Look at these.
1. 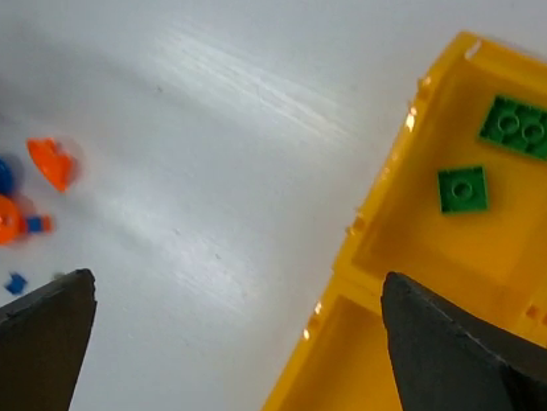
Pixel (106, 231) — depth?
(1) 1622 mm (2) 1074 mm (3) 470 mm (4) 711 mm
3
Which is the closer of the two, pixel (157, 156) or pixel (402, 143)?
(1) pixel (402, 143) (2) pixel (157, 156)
1
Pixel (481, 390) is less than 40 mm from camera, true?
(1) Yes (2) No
2
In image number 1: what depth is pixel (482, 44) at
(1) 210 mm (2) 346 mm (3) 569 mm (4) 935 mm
2
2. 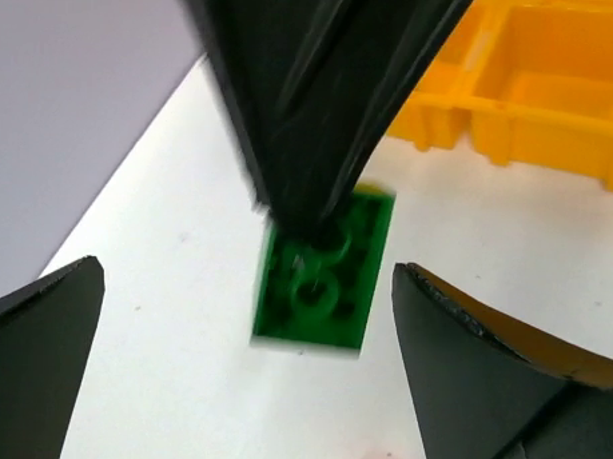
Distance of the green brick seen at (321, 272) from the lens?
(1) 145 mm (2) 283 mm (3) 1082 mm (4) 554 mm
1
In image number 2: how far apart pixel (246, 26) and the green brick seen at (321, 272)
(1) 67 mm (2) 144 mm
1
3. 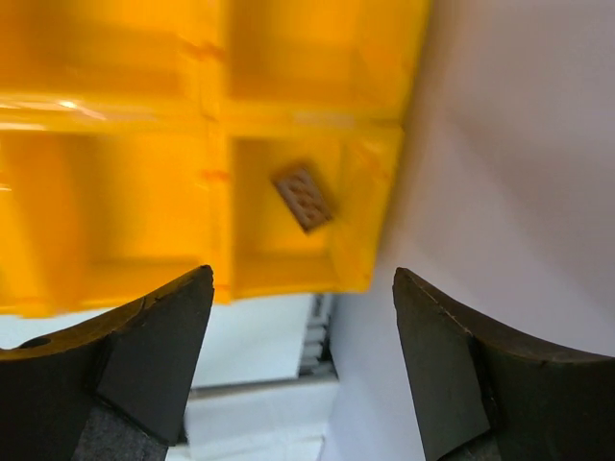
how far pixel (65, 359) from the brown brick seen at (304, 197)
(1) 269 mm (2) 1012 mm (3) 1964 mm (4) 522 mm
1
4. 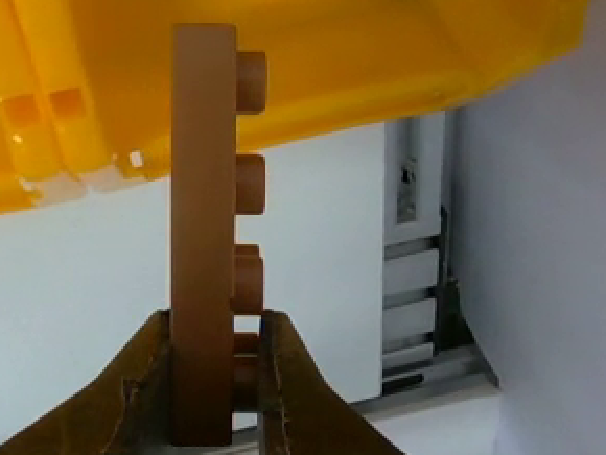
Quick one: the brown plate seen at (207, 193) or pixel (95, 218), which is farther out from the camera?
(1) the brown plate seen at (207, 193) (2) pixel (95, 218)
2
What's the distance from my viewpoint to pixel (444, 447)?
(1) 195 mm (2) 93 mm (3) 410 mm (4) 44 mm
3
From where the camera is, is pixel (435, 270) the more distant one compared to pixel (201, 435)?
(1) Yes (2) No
1
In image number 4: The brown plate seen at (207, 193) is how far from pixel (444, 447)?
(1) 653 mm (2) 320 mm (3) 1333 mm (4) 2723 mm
2
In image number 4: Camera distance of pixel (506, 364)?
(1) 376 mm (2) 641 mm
1
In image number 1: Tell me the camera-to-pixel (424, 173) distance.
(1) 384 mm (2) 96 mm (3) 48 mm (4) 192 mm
1
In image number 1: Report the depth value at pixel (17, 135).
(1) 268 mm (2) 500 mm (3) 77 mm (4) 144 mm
2
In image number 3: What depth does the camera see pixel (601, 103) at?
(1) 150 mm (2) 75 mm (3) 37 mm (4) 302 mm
1
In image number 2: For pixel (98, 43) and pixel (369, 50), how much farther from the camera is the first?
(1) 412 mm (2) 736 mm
1
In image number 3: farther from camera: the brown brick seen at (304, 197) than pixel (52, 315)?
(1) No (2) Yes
2
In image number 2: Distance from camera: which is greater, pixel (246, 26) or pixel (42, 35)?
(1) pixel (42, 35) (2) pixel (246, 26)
1
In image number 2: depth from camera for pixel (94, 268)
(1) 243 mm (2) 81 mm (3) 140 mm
3
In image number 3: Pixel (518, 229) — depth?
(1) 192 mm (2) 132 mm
1
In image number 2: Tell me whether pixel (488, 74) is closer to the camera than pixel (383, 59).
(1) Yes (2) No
2
